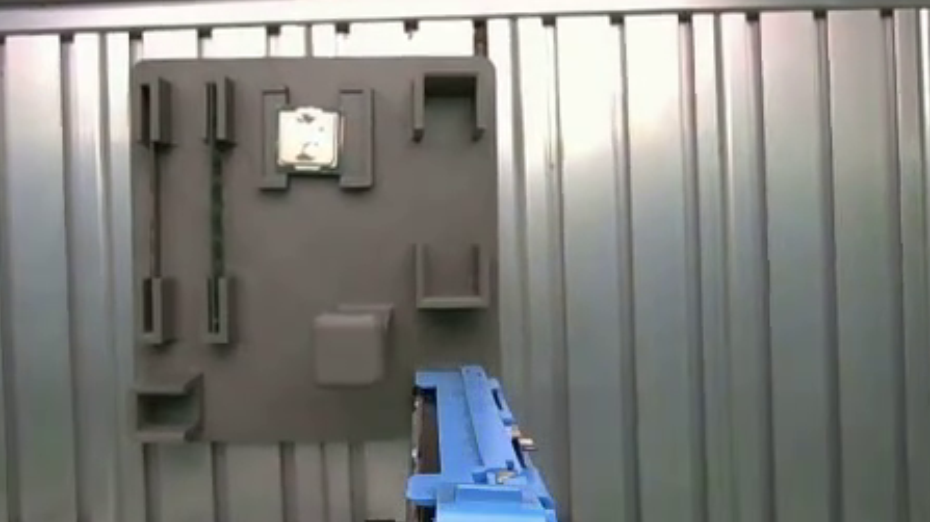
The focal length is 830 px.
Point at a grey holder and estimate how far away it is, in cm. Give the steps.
Pixel: (315, 236)
Edge pixels: (316, 59), (316, 439)
Size in pixels = 439 - 59 = 380 px
True size ≈ 21.6 cm
Depth = focal length × true size / size in pixels = 830 × 21.6 / 380 = 47.2 cm
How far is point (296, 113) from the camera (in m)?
0.453
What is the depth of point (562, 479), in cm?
47.6
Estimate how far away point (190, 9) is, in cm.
47.3
